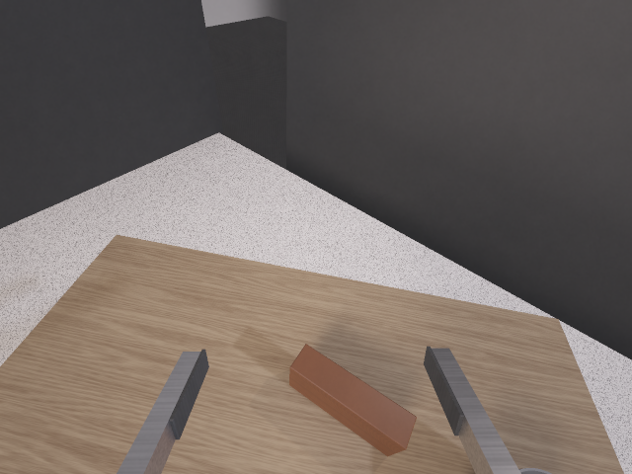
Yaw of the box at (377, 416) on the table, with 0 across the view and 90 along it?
32°
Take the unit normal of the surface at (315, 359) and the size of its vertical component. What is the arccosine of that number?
0°
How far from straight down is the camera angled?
42°
